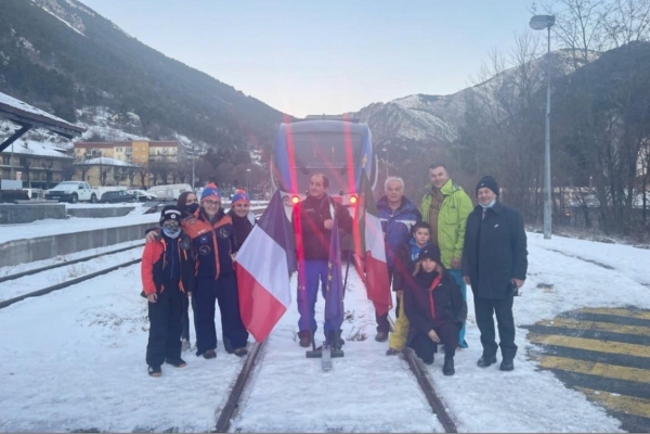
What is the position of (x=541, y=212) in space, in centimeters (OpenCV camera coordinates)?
(1265, -29, 3180)

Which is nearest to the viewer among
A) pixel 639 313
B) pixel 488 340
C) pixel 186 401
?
pixel 186 401

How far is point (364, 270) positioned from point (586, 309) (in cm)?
385

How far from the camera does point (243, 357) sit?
5.81 m

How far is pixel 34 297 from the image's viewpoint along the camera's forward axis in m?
9.47

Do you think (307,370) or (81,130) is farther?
(81,130)

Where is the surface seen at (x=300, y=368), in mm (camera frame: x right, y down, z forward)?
(-243, 1508, 5422)

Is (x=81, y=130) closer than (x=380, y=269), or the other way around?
(x=380, y=269)

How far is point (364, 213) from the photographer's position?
6484 mm

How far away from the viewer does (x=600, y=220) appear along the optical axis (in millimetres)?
26594

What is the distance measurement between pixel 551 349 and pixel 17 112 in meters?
17.4

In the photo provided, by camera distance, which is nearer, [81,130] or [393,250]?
[393,250]

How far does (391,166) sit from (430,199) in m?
30.7

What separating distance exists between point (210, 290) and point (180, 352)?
71 centimetres

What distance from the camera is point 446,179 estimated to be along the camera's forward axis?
5.96 metres

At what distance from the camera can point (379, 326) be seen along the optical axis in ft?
21.4

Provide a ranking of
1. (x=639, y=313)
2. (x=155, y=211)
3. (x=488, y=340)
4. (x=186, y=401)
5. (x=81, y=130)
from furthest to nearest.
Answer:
1. (x=155, y=211)
2. (x=81, y=130)
3. (x=639, y=313)
4. (x=488, y=340)
5. (x=186, y=401)

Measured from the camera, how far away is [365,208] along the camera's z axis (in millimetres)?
6457

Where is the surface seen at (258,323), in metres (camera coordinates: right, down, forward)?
(-0.72, 1.16, 5.89)

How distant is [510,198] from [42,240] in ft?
89.5

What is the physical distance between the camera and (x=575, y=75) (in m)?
29.5

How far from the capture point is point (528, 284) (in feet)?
32.7

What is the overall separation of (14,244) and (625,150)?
25148 millimetres
